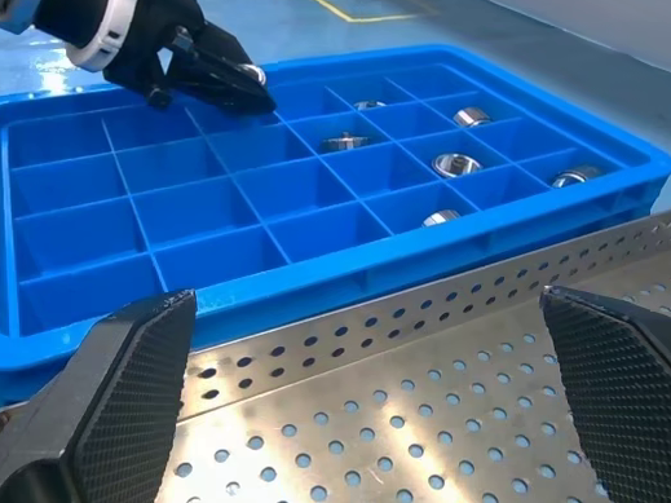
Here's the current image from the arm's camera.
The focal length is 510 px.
I want to know how far the spot at pixel (363,252) is from the camera. Tell me briefly.
Looks like 0.237m.

I want to know how far the spot at pixel (446,226) is from the camera. Tell me briefly.
Looks like 0.256m.

I want to know how far the spot at pixel (631,462) is from the camera. Tell me briefly.
Looks like 0.077m.

I want to know how far the spot at pixel (410,263) is from the camera. Tell me briefly.
Looks like 0.252m.

I want to know how far the spot at pixel (623,459) is from the camera. Tell me briefly.
Looks like 0.079m.

I want to know how far the spot at pixel (300,9) is from the camera. Tell me briefly.
Looks like 0.782m.

What's the range from the camera to the spot at pixel (550,42)? Tell me briefly.
Estimated at 0.728m.

need distance the spot at pixel (363,252) to the spot at pixel (446,226)
Tell me briefly.
Just about 0.047m.

